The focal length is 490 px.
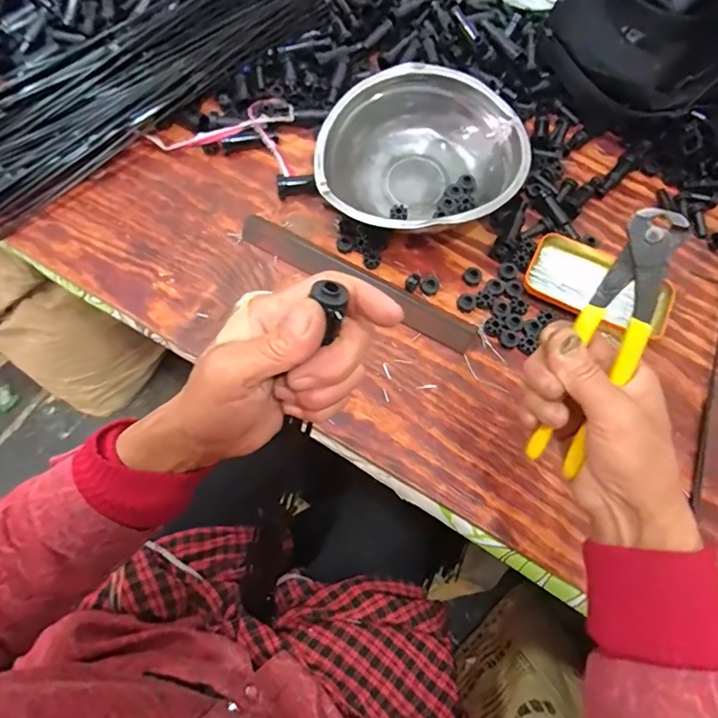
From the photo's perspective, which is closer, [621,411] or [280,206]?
[621,411]

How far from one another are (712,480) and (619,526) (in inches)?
9.69

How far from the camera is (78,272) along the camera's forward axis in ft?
1.686

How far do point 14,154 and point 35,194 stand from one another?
0.060 metres

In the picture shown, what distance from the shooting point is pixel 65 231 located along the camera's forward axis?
534mm

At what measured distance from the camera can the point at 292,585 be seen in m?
0.578

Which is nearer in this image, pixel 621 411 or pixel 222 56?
pixel 621 411

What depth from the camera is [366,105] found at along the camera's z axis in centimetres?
51.4

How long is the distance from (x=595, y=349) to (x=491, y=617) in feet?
3.123

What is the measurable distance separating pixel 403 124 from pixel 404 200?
0.295ft

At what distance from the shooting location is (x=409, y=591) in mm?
567

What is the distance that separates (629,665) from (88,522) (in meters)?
0.322

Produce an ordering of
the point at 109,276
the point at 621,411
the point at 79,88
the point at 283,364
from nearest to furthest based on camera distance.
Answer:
the point at 283,364 < the point at 621,411 < the point at 109,276 < the point at 79,88

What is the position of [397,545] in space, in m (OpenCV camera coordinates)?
(0.049, 0.240, 0.633)

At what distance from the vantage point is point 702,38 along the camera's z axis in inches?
21.68

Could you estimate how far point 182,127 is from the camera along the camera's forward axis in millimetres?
600

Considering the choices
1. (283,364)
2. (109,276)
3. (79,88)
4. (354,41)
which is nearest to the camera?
(283,364)

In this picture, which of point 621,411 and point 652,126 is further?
point 652,126

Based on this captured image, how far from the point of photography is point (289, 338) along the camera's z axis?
0.236 metres

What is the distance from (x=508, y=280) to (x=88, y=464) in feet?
1.371

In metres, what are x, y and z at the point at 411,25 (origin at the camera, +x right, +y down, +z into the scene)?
(0.069, -0.441, 0.654)

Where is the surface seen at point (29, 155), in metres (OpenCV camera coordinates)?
(-0.363, -0.225, 0.544)

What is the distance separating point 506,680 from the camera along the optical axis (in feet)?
2.798
